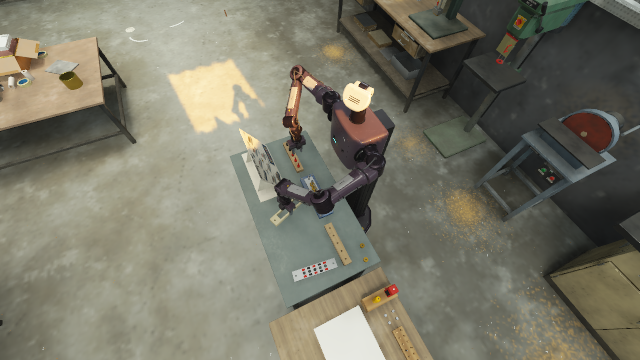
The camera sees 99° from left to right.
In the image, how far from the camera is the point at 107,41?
3898mm

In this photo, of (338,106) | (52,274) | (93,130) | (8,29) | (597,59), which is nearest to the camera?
(338,106)

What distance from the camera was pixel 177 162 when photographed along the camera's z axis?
2.902 meters

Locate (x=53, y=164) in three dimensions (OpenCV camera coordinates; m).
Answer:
(-2.756, -0.160, 2.842)

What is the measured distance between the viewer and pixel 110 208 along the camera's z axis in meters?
2.615

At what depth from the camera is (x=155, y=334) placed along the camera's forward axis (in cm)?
210.3

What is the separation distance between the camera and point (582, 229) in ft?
8.669

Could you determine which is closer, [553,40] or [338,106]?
[338,106]

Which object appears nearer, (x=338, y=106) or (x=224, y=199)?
(x=338, y=106)

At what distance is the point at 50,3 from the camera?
14.230 feet

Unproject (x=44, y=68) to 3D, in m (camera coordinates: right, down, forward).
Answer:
(-2.676, -1.083, 2.669)

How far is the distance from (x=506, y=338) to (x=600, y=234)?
137.5 cm

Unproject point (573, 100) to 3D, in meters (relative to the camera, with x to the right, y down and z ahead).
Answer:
(2.155, -0.676, 2.336)

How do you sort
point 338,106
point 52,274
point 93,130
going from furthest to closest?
point 93,130
point 52,274
point 338,106

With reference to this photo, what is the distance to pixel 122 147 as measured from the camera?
2978 millimetres

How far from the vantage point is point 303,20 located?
14.169 ft

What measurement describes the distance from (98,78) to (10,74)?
0.829 metres

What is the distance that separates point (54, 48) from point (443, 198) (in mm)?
4270

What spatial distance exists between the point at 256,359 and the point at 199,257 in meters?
0.951

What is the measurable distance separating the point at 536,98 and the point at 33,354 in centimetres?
466.5

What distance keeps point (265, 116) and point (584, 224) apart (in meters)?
3.438

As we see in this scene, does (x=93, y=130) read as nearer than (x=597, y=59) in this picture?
No

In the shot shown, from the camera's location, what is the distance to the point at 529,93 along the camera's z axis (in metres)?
2.640
